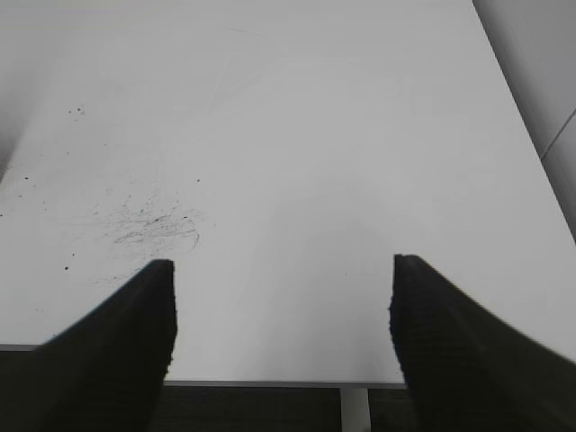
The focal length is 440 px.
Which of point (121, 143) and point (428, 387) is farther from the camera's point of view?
point (121, 143)

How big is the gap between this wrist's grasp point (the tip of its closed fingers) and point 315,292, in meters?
0.260

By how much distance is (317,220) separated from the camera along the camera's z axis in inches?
16.47

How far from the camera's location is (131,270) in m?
0.383

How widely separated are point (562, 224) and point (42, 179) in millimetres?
504

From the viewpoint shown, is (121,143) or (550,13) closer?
(121,143)

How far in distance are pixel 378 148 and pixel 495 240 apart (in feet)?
0.484

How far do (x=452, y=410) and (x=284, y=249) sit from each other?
0.317 metres

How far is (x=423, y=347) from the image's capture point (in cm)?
9.8

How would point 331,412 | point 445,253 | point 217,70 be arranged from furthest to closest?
point 331,412
point 217,70
point 445,253

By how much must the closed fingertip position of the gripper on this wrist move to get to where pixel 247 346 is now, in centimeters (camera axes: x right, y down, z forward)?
(-3.2, 9.0, 22.6)

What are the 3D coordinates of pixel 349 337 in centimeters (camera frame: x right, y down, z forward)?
(4.7, 11.0, 35.4)

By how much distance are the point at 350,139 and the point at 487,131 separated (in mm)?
153

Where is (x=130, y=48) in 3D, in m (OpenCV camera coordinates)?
(-0.201, -0.192, 0.562)

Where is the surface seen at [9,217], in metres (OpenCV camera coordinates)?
(-0.259, 0.016, 0.411)

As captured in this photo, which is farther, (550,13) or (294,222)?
(550,13)

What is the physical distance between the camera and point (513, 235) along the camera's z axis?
414mm

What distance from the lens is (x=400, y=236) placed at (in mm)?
410

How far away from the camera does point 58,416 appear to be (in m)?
0.060

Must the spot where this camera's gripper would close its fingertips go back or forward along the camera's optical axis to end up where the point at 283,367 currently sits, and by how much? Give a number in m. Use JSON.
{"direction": "forward", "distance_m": 0.218}

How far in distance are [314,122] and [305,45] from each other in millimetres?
142

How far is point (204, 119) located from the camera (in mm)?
493

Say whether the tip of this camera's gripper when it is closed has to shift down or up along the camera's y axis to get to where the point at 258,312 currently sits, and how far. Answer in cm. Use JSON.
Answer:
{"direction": "down", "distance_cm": 6.7}

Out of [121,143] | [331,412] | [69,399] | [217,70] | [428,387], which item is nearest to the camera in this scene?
[69,399]

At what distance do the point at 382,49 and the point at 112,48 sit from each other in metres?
0.343

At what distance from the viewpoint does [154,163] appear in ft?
1.489

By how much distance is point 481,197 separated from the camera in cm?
43.9
